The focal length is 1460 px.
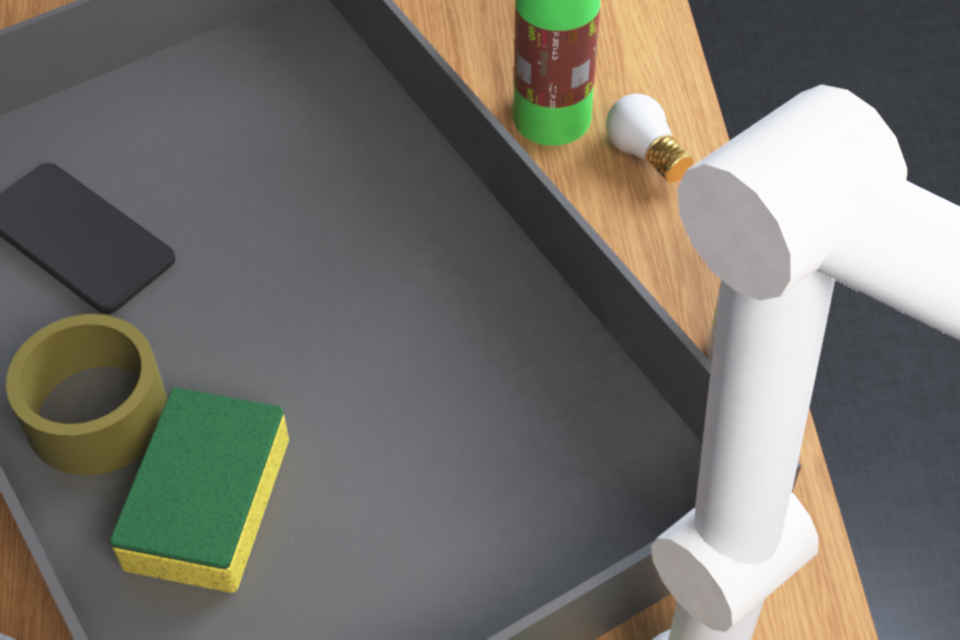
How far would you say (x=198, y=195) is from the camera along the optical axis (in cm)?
107.1

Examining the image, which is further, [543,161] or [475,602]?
[543,161]

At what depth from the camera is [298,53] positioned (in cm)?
115.9

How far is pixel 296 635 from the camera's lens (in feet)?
2.838

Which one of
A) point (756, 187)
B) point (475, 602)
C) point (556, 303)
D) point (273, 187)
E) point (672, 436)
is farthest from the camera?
point (273, 187)

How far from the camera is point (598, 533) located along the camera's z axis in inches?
35.59

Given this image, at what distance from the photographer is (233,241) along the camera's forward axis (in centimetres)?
104.5

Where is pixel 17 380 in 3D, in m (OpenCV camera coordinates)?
(-0.290, 0.038, 0.916)

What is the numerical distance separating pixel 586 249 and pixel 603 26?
0.943 ft

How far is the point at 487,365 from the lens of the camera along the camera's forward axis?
979mm

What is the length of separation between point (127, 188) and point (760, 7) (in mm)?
1650

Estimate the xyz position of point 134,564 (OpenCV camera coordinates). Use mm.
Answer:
(-207, 146, 877)

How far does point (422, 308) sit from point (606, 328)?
127 mm

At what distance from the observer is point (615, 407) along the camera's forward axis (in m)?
0.959

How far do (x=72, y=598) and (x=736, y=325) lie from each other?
1.667 feet

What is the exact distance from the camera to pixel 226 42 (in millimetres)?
1167

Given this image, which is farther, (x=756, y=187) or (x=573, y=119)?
(x=573, y=119)

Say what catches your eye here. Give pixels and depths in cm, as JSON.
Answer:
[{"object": "sponge", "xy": [201, 490], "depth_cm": 88.1}, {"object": "phone", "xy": [81, 238], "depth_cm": 103.6}]
